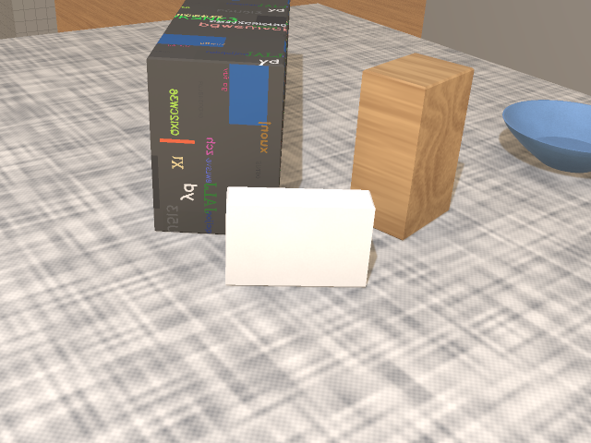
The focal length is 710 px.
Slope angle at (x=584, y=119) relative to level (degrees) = 45
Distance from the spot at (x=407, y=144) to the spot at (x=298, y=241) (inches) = 2.7
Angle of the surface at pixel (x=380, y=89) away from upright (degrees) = 0
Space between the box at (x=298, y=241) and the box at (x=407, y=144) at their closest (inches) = 1.3
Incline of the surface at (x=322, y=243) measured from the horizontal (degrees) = 90
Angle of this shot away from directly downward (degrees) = 61
